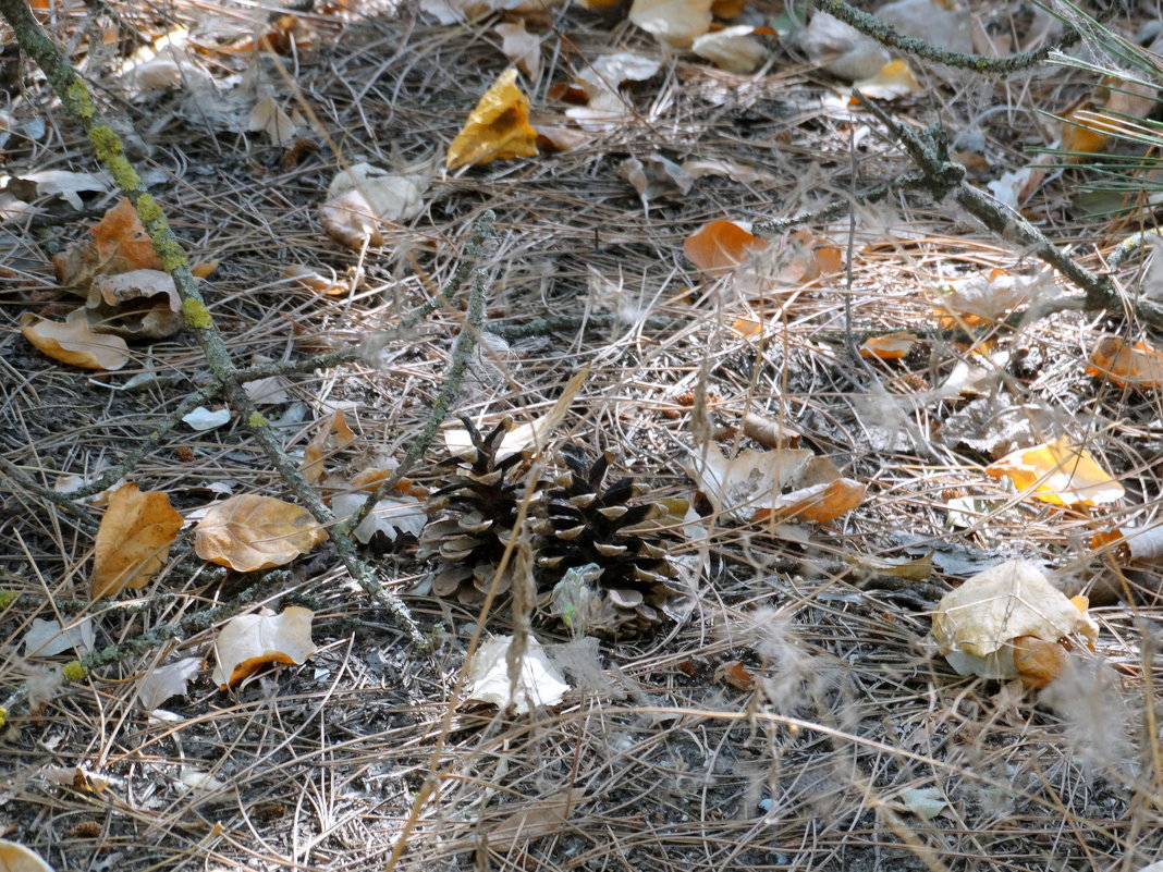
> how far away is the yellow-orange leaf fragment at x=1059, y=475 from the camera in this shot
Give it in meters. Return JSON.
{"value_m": 0.580}
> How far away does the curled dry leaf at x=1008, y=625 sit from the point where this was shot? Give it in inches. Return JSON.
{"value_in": 20.0}
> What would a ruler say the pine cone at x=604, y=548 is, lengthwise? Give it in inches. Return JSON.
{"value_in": 2.6}
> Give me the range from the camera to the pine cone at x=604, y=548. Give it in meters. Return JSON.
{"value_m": 0.519}
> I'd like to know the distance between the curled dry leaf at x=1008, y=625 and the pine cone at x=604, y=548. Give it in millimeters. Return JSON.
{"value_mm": 133}
